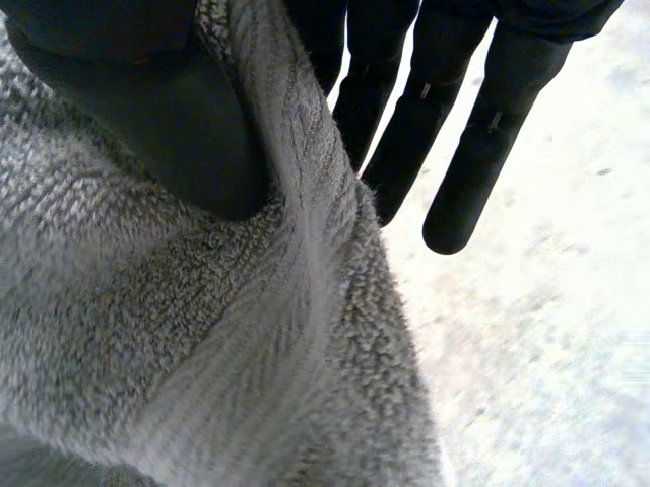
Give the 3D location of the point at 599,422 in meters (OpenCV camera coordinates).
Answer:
(0.389, 0.255, 0.553)

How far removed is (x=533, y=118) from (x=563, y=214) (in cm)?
15.4

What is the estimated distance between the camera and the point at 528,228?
0.586 meters

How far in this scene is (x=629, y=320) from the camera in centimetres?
56.4

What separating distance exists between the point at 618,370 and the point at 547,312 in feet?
0.402

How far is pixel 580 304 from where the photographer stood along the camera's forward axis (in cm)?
57.1

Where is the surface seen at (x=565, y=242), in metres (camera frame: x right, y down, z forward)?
(0.357, 0.004, 0.582)

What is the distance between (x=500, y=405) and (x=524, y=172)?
34.0 cm

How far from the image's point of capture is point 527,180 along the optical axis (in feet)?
1.951

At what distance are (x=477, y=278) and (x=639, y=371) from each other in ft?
0.836

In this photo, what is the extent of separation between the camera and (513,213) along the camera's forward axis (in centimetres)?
59.0

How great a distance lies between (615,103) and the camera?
1.962 feet

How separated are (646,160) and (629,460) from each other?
42.5 centimetres

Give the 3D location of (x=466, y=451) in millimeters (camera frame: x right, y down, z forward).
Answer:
(204, 298, 557)

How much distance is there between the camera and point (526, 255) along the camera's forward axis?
1.910ft

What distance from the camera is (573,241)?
581 mm

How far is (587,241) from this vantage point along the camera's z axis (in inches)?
22.83

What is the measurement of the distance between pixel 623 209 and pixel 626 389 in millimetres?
256
